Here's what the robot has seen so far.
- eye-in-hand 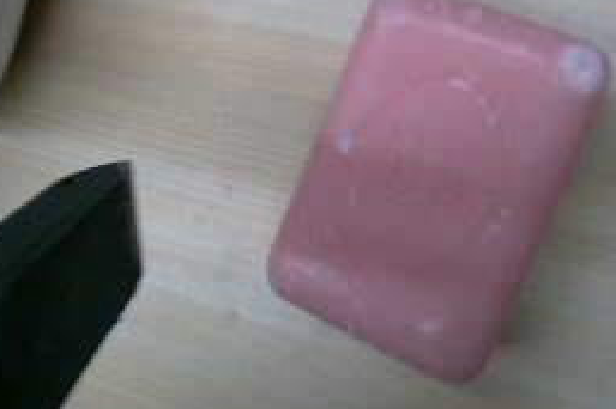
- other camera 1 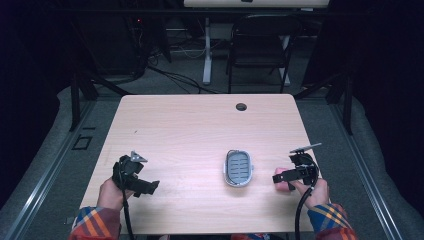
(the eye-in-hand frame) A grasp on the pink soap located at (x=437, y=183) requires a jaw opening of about 2 inches.
